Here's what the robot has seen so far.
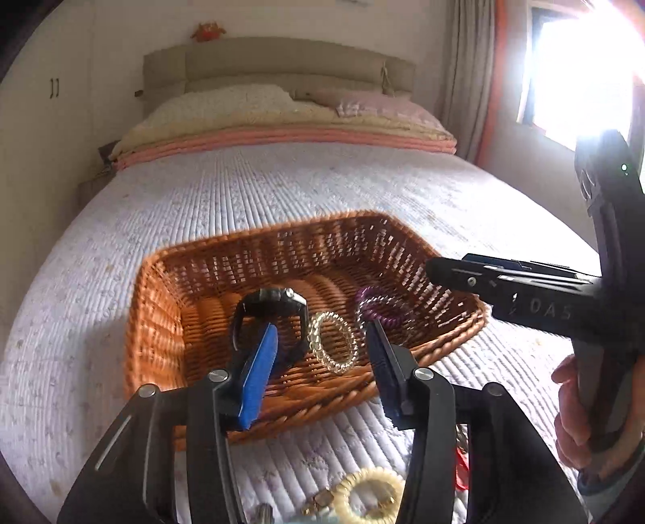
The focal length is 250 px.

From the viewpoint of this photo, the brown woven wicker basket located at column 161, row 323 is 6.8 inches away.
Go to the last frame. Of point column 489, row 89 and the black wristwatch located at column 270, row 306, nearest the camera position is the black wristwatch located at column 270, row 306.
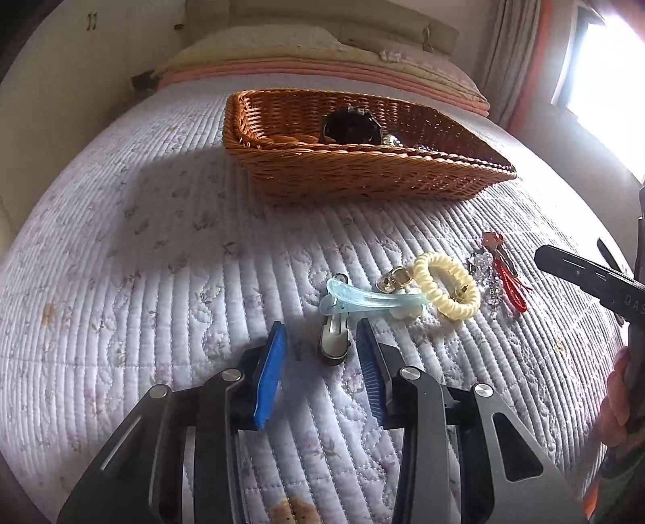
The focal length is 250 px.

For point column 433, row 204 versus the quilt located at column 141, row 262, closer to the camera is the quilt located at column 141, row 262.
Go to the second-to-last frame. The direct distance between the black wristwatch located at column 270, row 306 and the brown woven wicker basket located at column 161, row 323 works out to 3.9 inches.
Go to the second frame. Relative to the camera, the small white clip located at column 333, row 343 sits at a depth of 4.7 inches.
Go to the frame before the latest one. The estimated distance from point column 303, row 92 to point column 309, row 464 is 64.4 inches.
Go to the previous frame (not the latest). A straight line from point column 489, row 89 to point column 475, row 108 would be 8.6 inches long.
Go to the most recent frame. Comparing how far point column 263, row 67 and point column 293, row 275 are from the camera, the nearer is point column 293, row 275.
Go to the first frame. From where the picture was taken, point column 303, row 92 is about 48.9 inches away.
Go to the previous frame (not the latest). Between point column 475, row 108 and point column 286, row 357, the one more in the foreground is point column 286, row 357.
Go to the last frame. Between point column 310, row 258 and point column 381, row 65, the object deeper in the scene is point column 381, row 65.
